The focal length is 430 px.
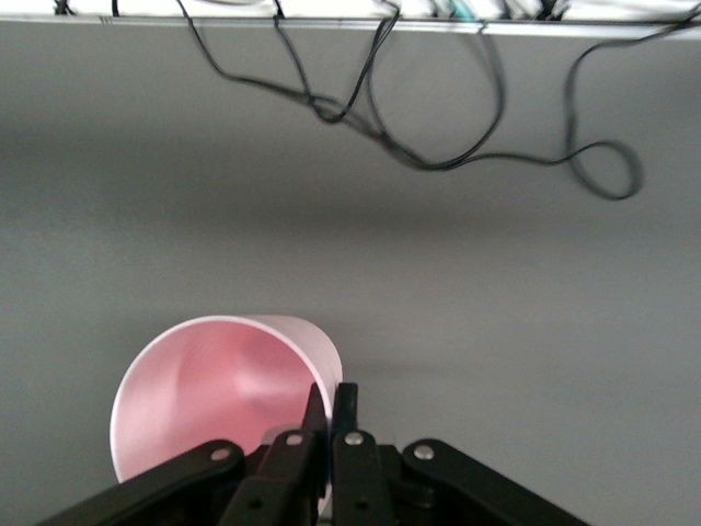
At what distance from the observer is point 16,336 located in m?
0.40

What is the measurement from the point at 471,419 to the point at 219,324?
31.8 centimetres

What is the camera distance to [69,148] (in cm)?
39.7

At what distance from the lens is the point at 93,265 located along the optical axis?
1.312 feet

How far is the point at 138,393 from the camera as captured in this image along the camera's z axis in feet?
0.47

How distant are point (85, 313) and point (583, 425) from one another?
492 mm

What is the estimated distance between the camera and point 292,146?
401 millimetres

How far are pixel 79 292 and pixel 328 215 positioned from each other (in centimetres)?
24.8

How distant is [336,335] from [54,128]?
0.33 meters

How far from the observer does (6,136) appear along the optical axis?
1.299 feet

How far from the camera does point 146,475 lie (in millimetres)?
105

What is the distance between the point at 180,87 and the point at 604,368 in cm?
48.8

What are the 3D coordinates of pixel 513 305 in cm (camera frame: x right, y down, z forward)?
(15.3, 3.9, 40.7)

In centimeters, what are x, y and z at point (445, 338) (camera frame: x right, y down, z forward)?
(8.8, 7.0, 40.6)

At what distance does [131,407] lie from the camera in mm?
140

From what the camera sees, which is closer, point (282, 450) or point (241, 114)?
point (282, 450)

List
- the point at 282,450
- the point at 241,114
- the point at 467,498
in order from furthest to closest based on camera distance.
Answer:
the point at 241,114, the point at 282,450, the point at 467,498

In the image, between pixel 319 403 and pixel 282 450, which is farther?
pixel 319 403

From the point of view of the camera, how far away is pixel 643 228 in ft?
1.33

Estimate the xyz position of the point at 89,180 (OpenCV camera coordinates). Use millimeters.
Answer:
(-251, -80, 398)

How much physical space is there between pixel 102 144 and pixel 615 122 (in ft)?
1.61

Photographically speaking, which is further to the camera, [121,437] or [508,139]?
[508,139]

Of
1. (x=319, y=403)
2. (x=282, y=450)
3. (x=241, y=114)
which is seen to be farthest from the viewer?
(x=241, y=114)
